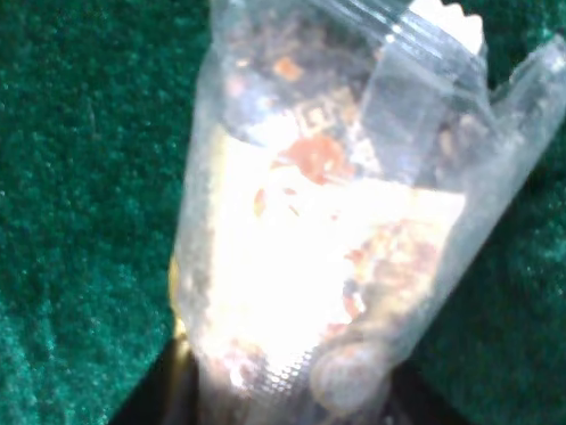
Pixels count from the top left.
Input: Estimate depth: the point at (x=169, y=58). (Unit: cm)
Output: ~11.4 centimetres
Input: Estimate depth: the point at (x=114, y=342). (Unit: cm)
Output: ~13.3 centimetres
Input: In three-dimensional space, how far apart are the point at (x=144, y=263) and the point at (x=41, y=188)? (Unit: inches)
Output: ~0.9 inches
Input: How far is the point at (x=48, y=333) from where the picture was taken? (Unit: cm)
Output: ~13.4 centimetres
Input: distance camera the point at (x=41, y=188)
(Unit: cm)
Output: ~12.4 centimetres
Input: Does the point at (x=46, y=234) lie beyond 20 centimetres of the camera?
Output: no
